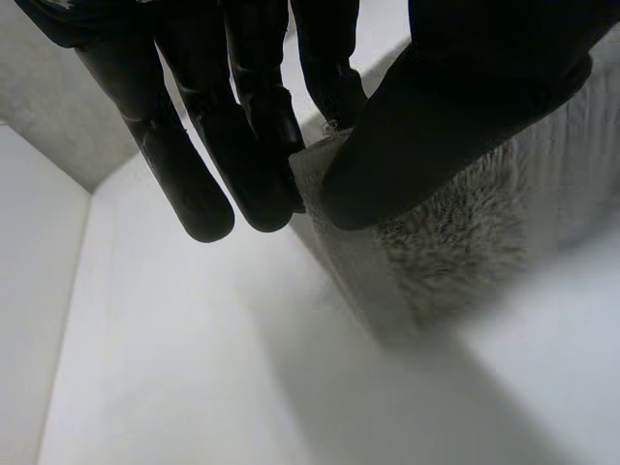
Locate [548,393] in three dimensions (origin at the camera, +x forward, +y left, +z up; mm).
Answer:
(165, -104, -69)

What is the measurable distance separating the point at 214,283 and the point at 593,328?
26.0 centimetres

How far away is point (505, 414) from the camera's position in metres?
0.168

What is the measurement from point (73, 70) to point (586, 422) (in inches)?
29.50

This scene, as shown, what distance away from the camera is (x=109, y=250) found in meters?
0.479

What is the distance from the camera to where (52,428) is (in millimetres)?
315

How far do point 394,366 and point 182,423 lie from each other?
14.8 cm

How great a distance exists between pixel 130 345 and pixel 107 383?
3.4cm

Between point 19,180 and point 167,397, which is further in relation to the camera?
point 19,180

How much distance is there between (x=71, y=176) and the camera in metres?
0.678

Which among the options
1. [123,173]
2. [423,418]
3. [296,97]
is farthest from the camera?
[123,173]

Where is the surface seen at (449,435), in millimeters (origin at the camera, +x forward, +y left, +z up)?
(172, -63, -91)

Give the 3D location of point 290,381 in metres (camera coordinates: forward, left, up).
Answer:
(0.229, 0.013, -0.088)

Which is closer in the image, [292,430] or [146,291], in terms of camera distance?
[292,430]

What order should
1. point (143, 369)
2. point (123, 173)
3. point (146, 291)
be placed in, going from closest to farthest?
point (143, 369), point (146, 291), point (123, 173)

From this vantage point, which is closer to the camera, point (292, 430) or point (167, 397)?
point (292, 430)

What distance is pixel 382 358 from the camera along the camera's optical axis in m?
0.209

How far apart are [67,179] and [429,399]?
2.246 feet

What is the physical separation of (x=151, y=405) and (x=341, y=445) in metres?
0.155

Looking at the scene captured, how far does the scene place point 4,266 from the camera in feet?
1.307

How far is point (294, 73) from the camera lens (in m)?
0.556

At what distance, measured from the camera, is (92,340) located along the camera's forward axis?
1.206ft

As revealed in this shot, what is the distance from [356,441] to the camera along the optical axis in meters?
0.190
